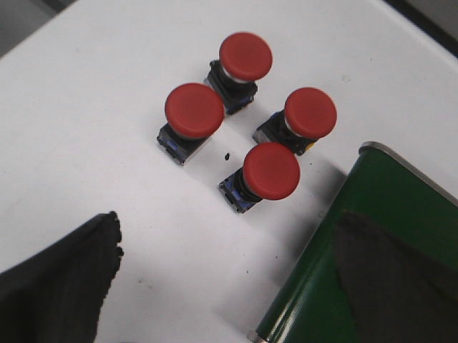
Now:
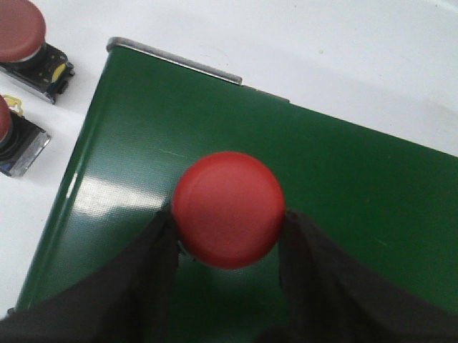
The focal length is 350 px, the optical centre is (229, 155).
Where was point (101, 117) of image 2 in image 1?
[356, 200]
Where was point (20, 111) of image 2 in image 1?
hidden
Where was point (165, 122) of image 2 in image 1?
[400, 221]
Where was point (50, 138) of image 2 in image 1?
hidden
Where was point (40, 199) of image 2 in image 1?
[247, 237]
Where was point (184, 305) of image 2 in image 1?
out of view
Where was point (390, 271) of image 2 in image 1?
out of view
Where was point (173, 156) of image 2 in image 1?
hidden
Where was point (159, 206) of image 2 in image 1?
hidden
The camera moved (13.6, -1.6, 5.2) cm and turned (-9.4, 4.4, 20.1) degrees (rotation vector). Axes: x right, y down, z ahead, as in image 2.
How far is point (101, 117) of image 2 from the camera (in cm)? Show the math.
In image 1: (356, 200)
Lens distortion: small
Corrected for the turn = (356, 200) rotated by (9.4, -4.4, -20.1) degrees = (325, 102)
Shift in x = 325 - 101 = 224 px
Pixels from centre = 325 - 229 = 96 px
Depth = (focal length * move right - pixels from centre * move ahead) / shift = (350 * 13.6 - 96 * 5.2) / 224 = (4760 - 499.2) / 224 = 4260.8 / 224 = 19.0 cm
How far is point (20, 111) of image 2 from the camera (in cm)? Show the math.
In image 1: hidden, so can't triangulate
Depth ~ 21.8 cm
